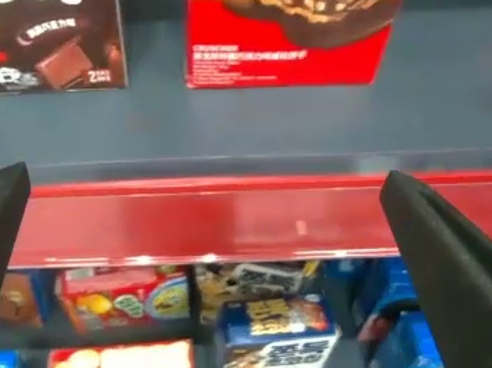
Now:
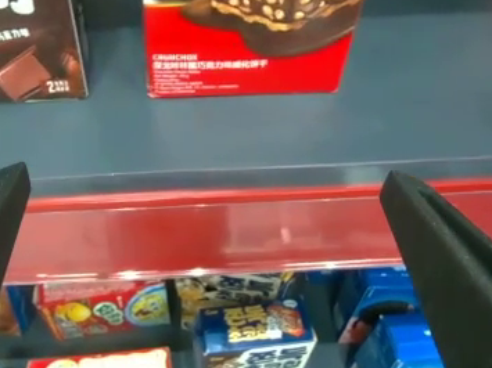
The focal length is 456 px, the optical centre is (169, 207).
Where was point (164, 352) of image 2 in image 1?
[186, 344]
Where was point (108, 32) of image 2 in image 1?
[150, 23]
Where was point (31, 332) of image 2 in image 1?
[52, 323]
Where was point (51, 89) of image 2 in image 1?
[93, 78]
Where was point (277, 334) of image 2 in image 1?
[300, 327]
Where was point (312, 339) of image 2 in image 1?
[335, 333]
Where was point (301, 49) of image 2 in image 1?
[340, 40]
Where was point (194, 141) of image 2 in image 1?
[233, 130]
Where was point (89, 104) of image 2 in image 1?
[128, 94]
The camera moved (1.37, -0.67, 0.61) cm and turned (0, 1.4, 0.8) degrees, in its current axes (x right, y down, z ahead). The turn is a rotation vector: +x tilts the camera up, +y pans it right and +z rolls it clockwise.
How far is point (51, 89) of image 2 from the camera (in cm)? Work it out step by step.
Match in image 1: (93, 78)
Lens distortion: small
Without the rotation = (93, 78) rotated by (0, -1.4, -0.8) degrees = (80, 79)
Disparity in x = 80 - 51 = 29 px
Pixels from centre = 80 - 169 = -89 px
Depth = (focal length × move right - pixels from centre × move ahead) / disparity = (456 × 1.37 - (-89) × 0.61) / 29 = (624.72 - (-54.29)) / 29 = 679.01 / 29 = 23.4 cm
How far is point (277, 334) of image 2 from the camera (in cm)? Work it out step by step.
Match in image 1: (300, 327)
Lens distortion: small
Without the rotation = (300, 327) rotated by (0, -1.4, -0.8) degrees = (290, 324)
Disparity in x = 290 - 277 = 13 px
Pixels from centre = 290 - 169 = 121 px
Depth = (focal length × move right - pixels from centre × move ahead) / disparity = (456 × 1.37 - 121 × 0.61) / 13 = (624.72 - 73.81) / 13 = 550.91 / 13 = 42.4 cm
